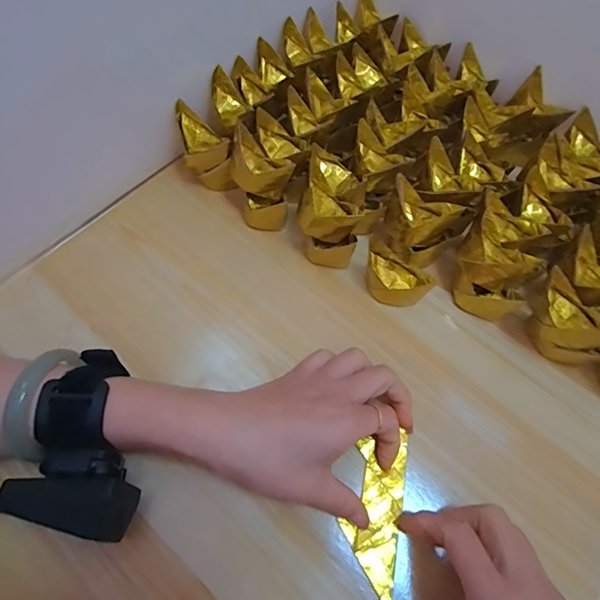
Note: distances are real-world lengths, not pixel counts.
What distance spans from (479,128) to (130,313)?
1.147ft

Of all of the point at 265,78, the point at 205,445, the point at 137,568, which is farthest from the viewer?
the point at 265,78

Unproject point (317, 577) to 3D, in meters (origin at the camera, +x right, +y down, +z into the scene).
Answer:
(0.011, 0.169, 0.270)

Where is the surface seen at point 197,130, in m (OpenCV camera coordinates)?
(-0.088, -0.147, 0.361)

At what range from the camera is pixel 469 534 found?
23.7 cm

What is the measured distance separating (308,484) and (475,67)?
411 mm

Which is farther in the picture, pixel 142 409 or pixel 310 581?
pixel 310 581

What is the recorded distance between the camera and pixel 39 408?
24.1cm

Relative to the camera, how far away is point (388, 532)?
27.4 cm

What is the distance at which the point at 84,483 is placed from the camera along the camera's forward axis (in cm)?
24.6

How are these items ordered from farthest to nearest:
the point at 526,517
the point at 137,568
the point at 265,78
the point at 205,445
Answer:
the point at 265,78 > the point at 526,517 > the point at 137,568 > the point at 205,445

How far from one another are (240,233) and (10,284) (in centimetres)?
18.3

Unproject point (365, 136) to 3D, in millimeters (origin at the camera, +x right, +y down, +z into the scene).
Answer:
(55, -140, 352)

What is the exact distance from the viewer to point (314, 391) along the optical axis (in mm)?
271

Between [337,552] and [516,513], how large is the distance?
0.463ft

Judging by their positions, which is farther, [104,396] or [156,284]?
[156,284]

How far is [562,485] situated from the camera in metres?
0.313

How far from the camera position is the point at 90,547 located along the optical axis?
267 millimetres

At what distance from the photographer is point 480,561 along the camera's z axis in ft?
0.741

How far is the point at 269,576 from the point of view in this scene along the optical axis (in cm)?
27.0

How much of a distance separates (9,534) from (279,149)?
1.072 feet

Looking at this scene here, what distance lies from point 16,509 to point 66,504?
1.17 inches

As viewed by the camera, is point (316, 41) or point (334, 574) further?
point (316, 41)
